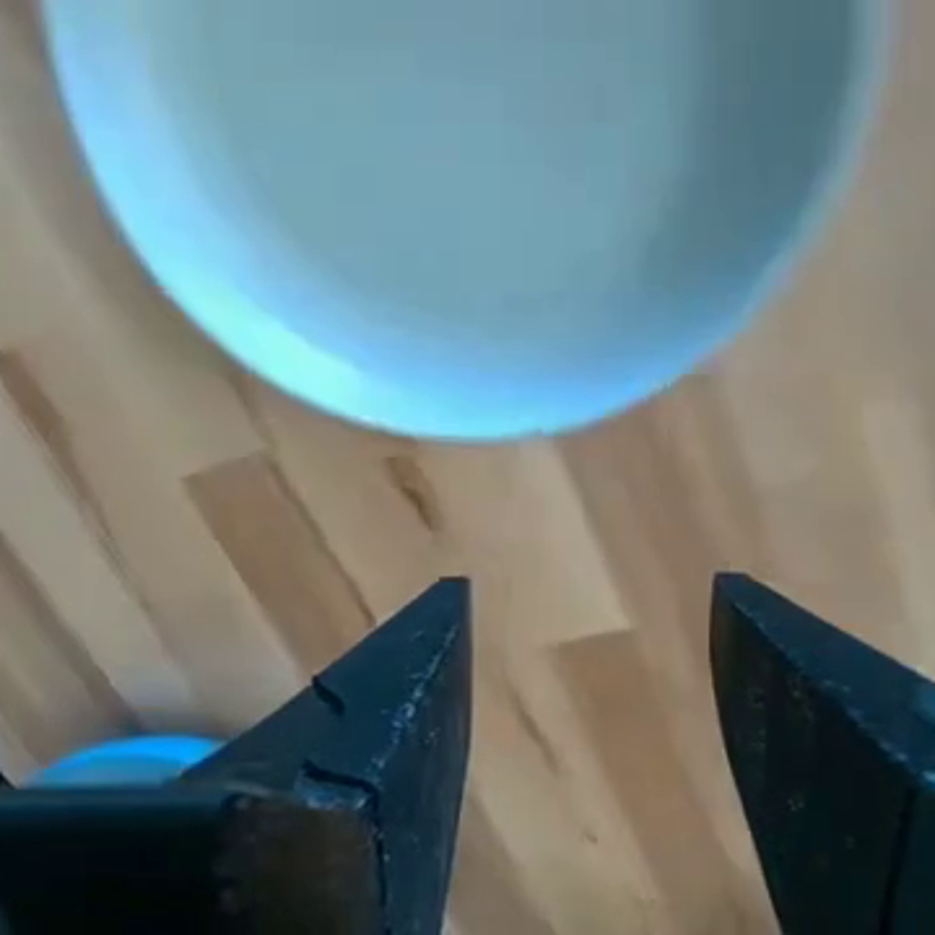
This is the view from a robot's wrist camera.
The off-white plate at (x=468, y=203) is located 15.7 cm from the end effector's fingertips.
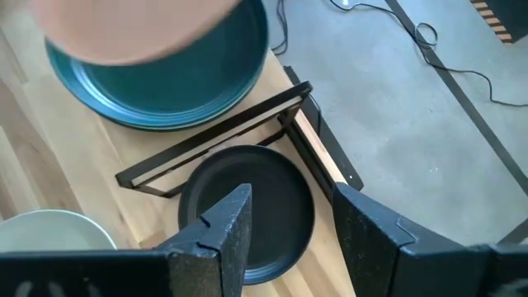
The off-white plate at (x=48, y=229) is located 40.9 cm from the end effector's fingertips.
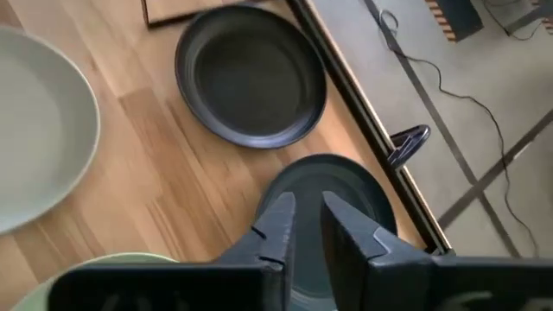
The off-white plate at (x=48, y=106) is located 30.6 cm from the end effector's fingertips.
